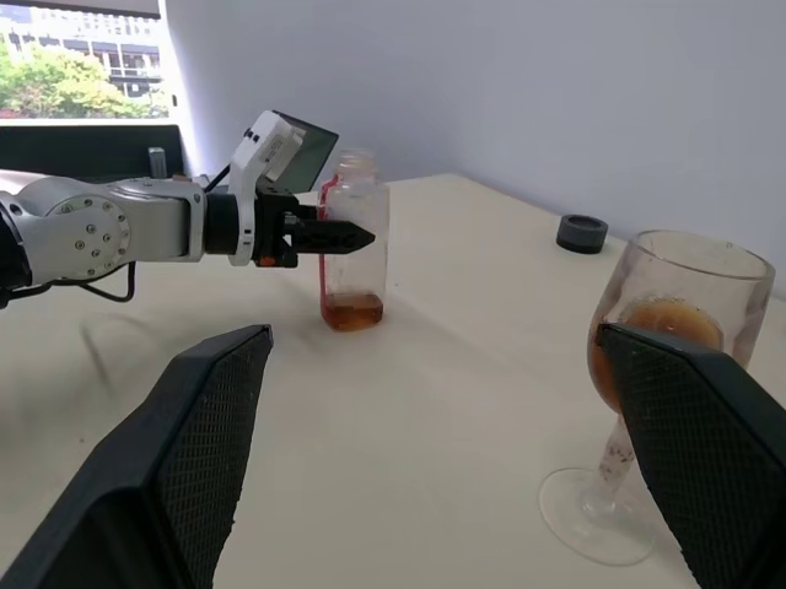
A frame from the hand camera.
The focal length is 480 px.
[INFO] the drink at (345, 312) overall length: 5.4cm
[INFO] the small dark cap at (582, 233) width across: 5.9cm
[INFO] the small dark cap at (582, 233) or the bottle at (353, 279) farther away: the small dark cap
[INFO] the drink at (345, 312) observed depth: 42.2cm
